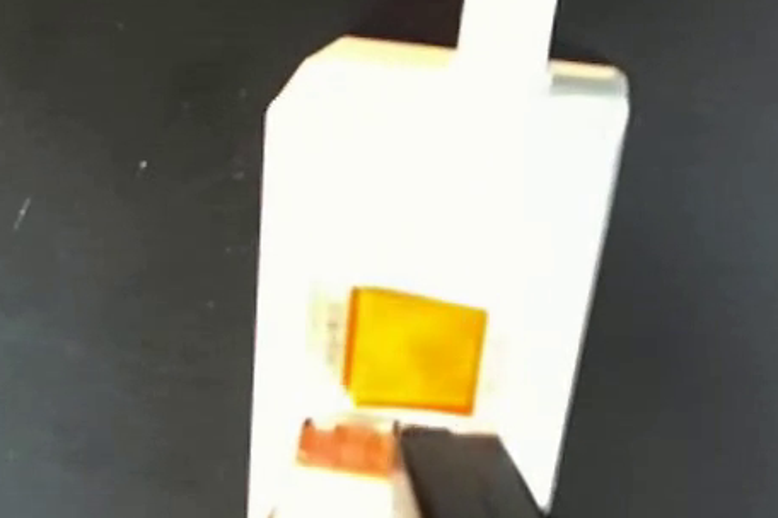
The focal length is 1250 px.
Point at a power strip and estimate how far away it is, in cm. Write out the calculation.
Position in the image: (434, 191)
Edge pixels: (263, 155), (615, 173)
Apparent size = sqrt((615 - 263)^2 + (173 - 155)^2) = 352 px
True size: about 5.4 cm
Depth = focal length * true size / apparent size = 1250 * 5.4 / 352 = 19.2 cm
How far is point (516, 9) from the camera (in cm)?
18.5
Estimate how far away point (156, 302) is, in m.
0.25
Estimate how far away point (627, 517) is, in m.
0.24
